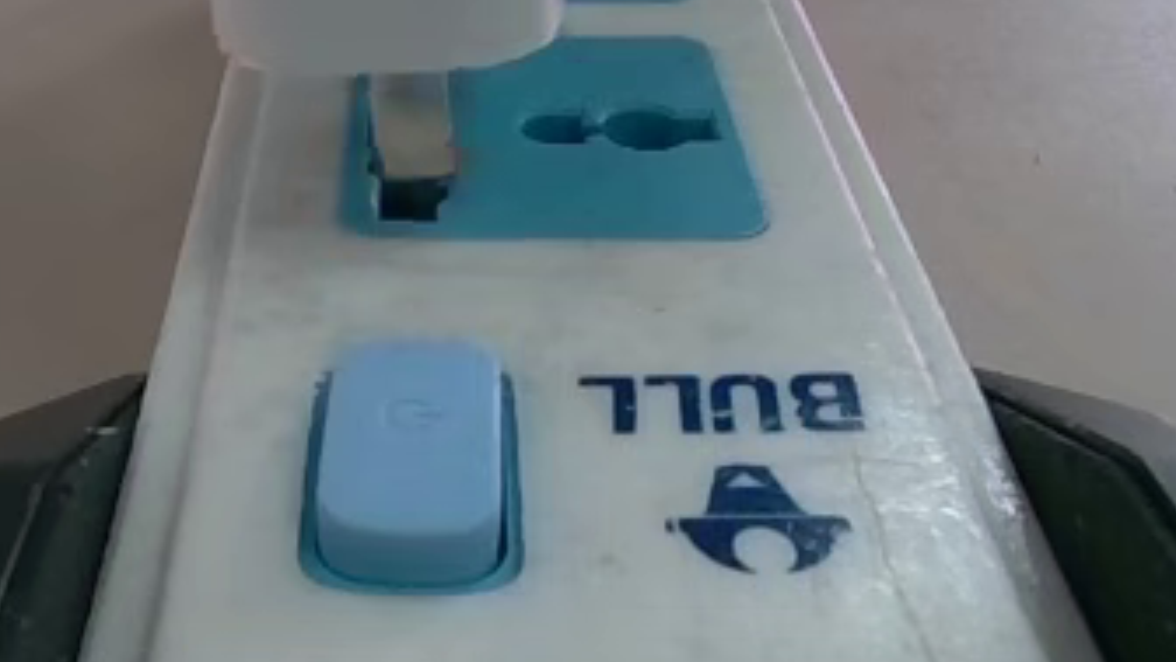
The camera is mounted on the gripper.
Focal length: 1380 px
The blue switch at (407,464) measures 0.5 in across.
The blue switch at (407,464) is at a depth of 3.2 in.
